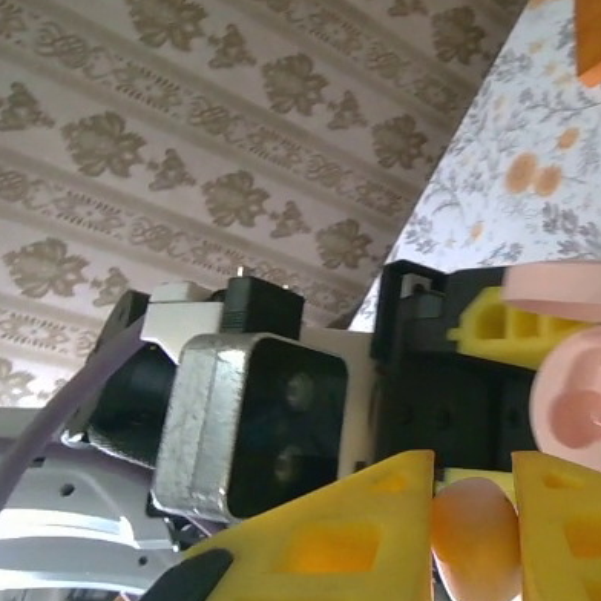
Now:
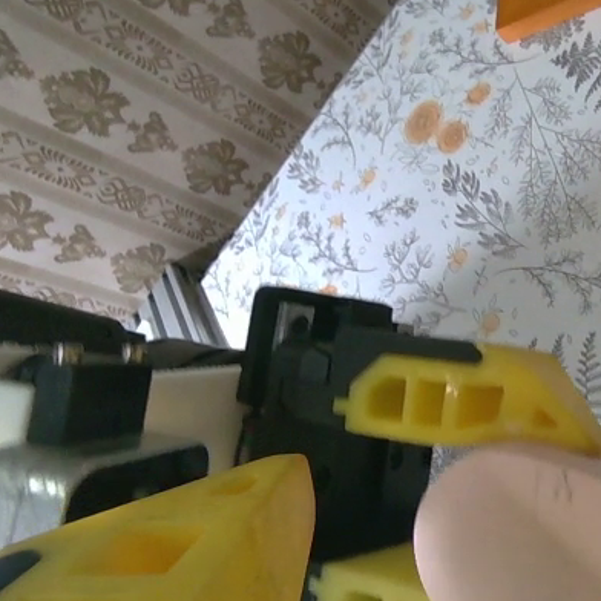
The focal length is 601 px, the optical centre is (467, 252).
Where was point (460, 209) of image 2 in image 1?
[562, 245]
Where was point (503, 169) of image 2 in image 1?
[598, 201]
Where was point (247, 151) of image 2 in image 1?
[370, 226]
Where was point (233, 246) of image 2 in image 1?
[363, 311]
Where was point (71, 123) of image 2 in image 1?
[225, 218]
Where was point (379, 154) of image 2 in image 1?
[484, 208]
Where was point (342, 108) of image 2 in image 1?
[448, 174]
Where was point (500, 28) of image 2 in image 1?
[581, 75]
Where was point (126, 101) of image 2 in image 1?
[267, 195]
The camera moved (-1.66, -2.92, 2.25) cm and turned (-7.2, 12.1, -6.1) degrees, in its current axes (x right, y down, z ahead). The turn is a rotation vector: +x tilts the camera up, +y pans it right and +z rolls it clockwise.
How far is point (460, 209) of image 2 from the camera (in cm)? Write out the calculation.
Same point in image 1: (562, 245)
Lens distortion: small
Without the rotation = (562, 245) rotated by (7.2, -12.1, 6.1) degrees = (439, 173)
Parallax in y = 173 - 209 = -36 px
Pixels from centre = 173 - 252 = -79 px
Depth = (focal length * move down - pixels from centre * move ahead) / parallax = (601 * (-2.92) - (-79) * 2.25) / (-36) = (-1754.92 - (-177.75)) / (-36) = -1577.17 / (-36) = 43.8 cm
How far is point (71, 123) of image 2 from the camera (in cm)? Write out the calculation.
Same point in image 1: (225, 218)
Lens distortion: too large to triangulate
Depth: about 55.5 cm
